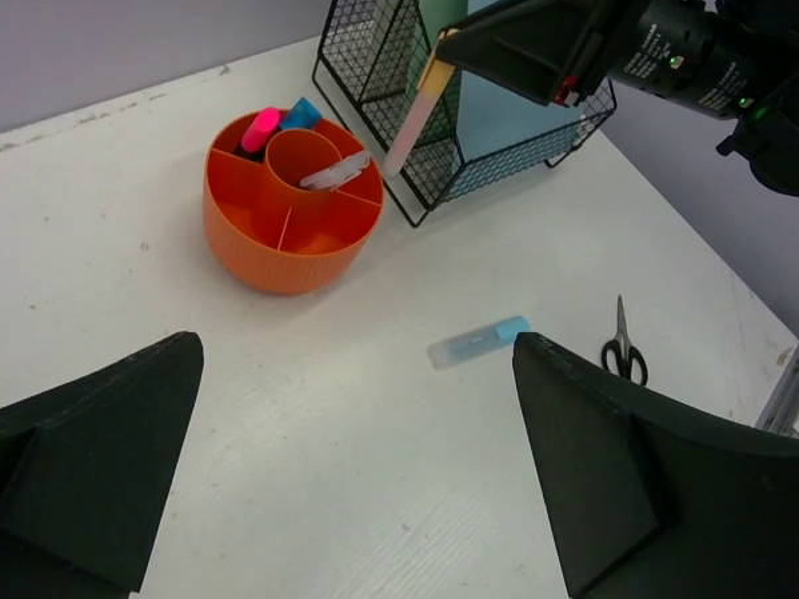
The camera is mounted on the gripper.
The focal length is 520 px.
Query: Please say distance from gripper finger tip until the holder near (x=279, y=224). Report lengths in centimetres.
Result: 30.2 centimetres.
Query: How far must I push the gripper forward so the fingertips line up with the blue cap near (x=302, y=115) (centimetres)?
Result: 31.2 centimetres.
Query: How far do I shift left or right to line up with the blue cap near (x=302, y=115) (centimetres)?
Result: Left 5.7 centimetres.
